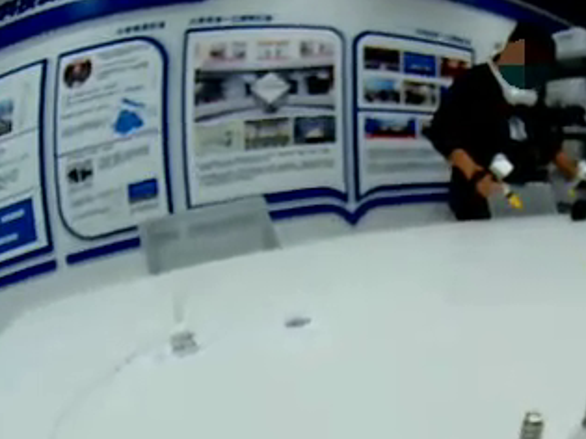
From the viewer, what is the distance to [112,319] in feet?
2.38

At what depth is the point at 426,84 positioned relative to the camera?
2480mm

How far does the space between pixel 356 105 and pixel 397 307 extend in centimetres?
200.0

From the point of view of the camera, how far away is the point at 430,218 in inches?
102.86

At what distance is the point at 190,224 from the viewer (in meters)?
1.15

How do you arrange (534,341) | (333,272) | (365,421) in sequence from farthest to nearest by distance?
(333,272) → (534,341) → (365,421)

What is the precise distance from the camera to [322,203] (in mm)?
2395

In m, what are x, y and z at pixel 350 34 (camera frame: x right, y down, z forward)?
(0.271, -1.183, 2.310)

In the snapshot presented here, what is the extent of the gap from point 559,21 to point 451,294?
3603mm

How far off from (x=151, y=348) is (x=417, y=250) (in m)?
0.67

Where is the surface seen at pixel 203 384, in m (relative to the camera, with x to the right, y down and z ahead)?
(-0.114, 0.181, 0.427)

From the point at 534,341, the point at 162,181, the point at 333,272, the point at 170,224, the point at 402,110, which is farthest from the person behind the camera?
the point at 402,110

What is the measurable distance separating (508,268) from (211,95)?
1876 millimetres

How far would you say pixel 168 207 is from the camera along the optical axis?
213.9 cm

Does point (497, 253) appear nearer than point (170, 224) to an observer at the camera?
Yes

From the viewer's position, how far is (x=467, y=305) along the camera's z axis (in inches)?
21.20

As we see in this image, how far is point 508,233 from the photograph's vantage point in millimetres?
1063

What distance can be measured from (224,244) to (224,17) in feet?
5.18

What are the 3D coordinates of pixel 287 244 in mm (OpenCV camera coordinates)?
(-33, 147, 2366)

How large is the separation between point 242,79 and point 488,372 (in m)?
2.13

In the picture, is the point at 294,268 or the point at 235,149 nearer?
the point at 294,268

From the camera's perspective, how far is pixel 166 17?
6.571 feet

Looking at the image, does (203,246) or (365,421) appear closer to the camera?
(365,421)
